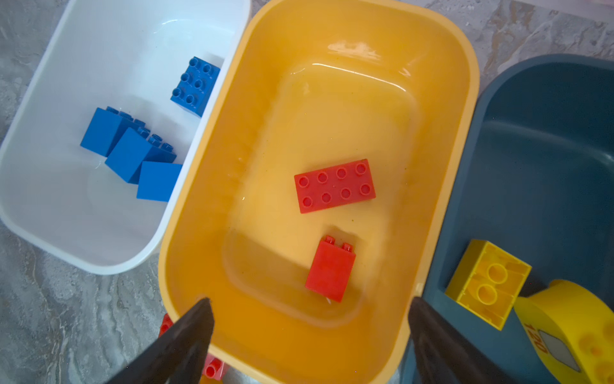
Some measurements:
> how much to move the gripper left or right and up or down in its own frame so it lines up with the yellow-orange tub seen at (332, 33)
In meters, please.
right 0.022 meters, up 0.114 meters
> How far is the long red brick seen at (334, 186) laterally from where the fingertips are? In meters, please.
right 0.024 meters
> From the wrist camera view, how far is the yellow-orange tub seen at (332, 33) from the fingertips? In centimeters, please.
19.2 centimeters
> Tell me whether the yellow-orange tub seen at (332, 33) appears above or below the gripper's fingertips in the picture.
above
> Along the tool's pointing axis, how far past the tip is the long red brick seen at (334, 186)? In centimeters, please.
9.9 centimeters
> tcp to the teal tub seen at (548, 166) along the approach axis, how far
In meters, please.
0.103 meters
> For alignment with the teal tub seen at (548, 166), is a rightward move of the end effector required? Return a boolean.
true
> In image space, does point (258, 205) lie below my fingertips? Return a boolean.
false
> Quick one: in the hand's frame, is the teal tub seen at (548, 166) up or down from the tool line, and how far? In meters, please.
up 0.021 meters
